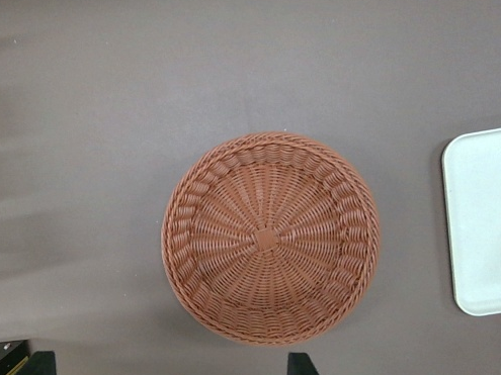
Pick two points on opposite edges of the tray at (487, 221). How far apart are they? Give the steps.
Physical span ≈ 26.7 cm
Edges: (482, 131), (482, 315)
Apparent span = 315 - 131 = 184 px
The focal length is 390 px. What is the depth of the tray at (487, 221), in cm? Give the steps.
Distance = focal length × physical span / apparent span = 390 × 26.7 / 184 = 56.6 cm
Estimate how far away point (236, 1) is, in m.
0.542
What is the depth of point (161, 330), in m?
0.613
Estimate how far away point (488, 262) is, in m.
0.570
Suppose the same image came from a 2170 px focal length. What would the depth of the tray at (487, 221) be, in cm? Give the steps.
Distance = focal length × physical span / apparent span = 2170 × 26.7 / 184 = 314.9 cm
